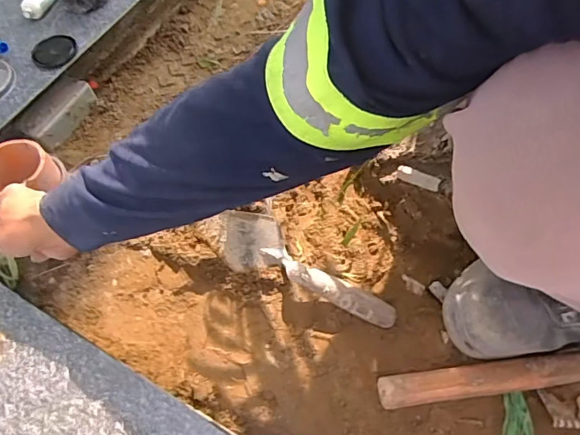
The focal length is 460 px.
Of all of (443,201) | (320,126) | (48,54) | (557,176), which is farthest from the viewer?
(48,54)

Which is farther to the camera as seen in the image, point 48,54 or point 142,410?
point 48,54

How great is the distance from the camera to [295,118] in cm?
25.6

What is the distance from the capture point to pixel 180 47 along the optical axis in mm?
824

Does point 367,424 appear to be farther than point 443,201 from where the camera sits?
No

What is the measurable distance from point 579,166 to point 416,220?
406 mm

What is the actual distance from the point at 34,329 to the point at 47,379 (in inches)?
2.19

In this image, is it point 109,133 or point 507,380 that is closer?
point 507,380

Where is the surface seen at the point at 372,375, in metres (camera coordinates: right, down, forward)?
(0.090, 0.173, 0.512)

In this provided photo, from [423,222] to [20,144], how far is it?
49.8cm

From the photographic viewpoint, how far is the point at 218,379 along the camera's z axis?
0.52 m

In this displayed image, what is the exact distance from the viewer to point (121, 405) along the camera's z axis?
0.42 m

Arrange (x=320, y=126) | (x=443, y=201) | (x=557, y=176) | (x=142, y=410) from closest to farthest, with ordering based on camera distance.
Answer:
(x=557, y=176), (x=320, y=126), (x=142, y=410), (x=443, y=201)

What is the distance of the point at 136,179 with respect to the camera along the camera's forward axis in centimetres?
34.6

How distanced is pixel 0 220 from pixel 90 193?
13.7 cm

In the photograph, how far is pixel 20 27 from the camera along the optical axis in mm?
702

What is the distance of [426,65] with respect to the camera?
0.20 m

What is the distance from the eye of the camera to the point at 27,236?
42.1 centimetres

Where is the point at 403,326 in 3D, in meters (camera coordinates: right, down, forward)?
(0.130, 0.125, 0.536)

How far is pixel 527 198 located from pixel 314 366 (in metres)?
0.39

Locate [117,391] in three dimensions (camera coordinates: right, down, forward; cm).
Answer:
(-16.0, 16.1, 42.6)

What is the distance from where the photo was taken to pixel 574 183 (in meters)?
0.16

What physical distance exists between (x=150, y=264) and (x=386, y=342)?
1.006ft
